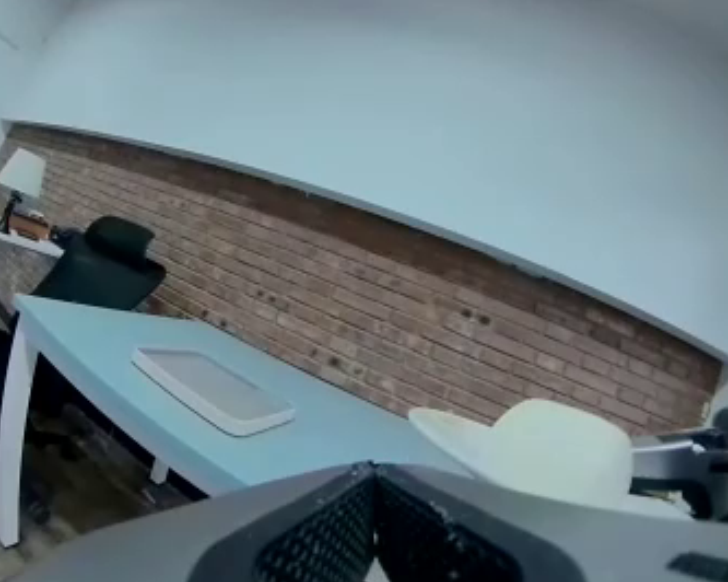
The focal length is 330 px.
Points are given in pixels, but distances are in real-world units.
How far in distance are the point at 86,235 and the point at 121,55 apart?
5.083ft

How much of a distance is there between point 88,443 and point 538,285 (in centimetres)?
212.2

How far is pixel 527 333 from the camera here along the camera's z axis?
1.15 m

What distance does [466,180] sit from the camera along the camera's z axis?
3.793ft

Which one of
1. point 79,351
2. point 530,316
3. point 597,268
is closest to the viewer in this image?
point 79,351

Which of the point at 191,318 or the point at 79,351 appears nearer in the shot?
the point at 79,351

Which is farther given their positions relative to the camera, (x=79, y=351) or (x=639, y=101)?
(x=639, y=101)

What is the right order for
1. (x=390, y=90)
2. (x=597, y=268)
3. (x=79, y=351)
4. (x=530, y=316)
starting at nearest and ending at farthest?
1. (x=79, y=351)
2. (x=597, y=268)
3. (x=530, y=316)
4. (x=390, y=90)

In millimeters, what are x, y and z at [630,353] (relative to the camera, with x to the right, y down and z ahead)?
(1042, 242, 1061)

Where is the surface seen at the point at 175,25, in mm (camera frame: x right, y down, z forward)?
(-1248, -1752, 1675)

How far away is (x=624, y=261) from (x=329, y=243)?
45.01 inches

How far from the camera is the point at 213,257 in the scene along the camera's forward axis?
56.53 inches

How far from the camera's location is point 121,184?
1.66 m

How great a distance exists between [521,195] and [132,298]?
1.57 metres

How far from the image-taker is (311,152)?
50.67 inches

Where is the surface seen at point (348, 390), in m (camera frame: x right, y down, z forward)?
(-0.060, 0.380, 1.224)

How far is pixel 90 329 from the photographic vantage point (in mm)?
671

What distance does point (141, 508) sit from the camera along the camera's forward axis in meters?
1.04

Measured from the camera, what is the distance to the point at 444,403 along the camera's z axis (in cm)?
115.8

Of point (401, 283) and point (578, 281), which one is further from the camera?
point (401, 283)

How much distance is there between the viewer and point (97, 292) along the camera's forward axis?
3.824 ft

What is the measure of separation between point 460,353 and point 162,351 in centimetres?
96.1

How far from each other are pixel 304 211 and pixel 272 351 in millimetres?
606
